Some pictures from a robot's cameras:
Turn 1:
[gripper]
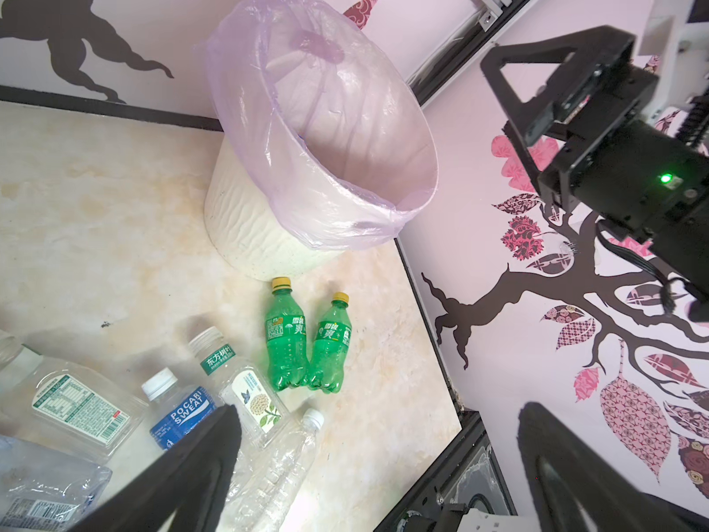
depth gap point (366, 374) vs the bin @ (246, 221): 19.8 cm
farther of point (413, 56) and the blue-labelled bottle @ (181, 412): Point (413, 56)
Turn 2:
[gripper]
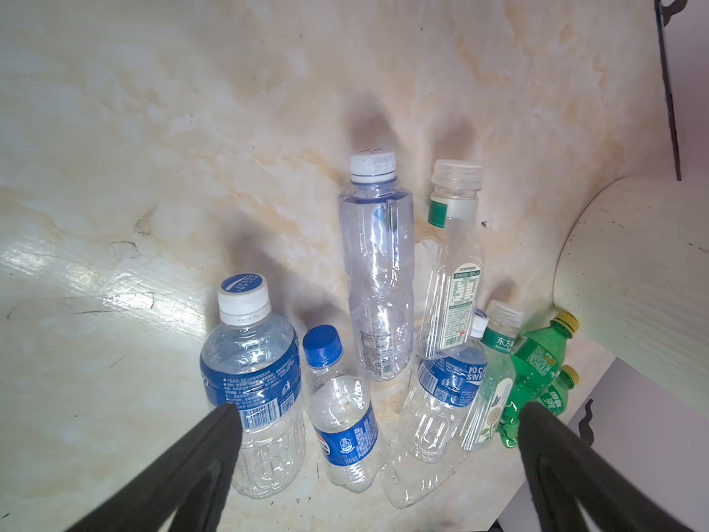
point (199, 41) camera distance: 17.0 cm
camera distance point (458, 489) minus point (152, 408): 27.2 cm
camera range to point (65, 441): 23.0 cm
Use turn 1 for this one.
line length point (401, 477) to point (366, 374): 18.3 cm
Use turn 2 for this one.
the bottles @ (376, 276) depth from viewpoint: 21.5 cm
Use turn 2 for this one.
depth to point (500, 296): 36.7 cm
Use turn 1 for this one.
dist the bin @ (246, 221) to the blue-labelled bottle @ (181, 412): 21.8 cm
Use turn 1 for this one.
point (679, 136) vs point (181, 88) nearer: Point (679, 136)
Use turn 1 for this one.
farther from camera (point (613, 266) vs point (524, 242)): Point (524, 242)
